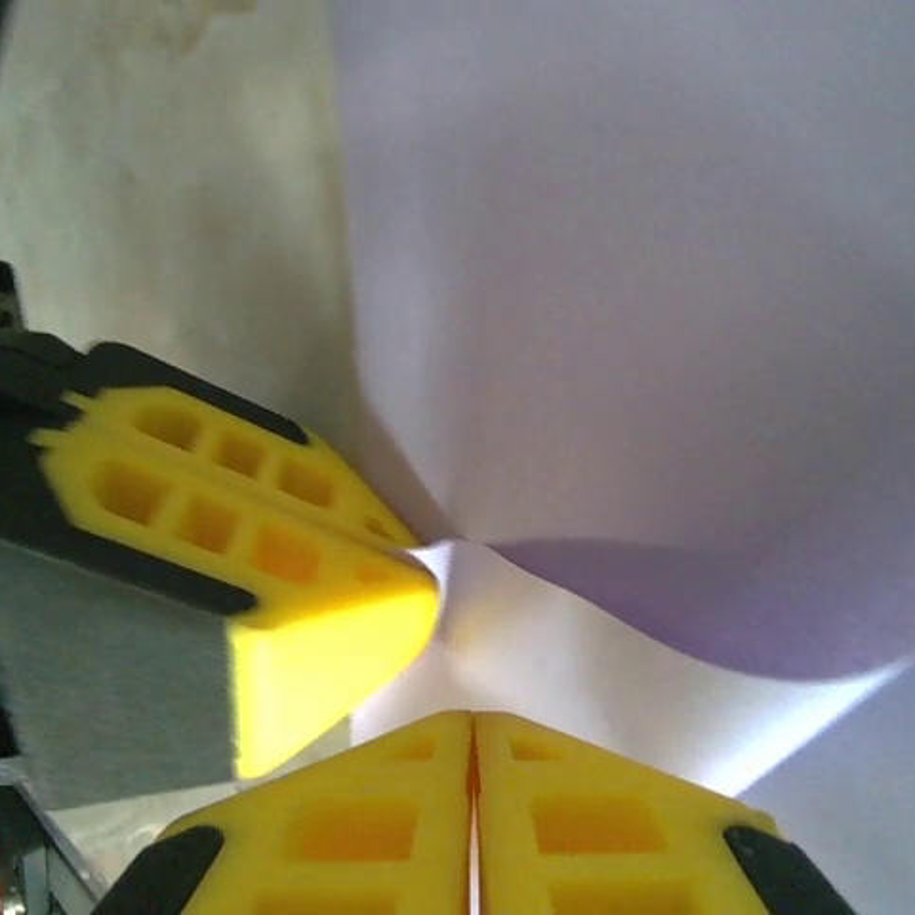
Q1. How far forward must the end effector still travel before its fingertips come level with the sheet at [679, 286], in cm? Number only.
A1. 2.7

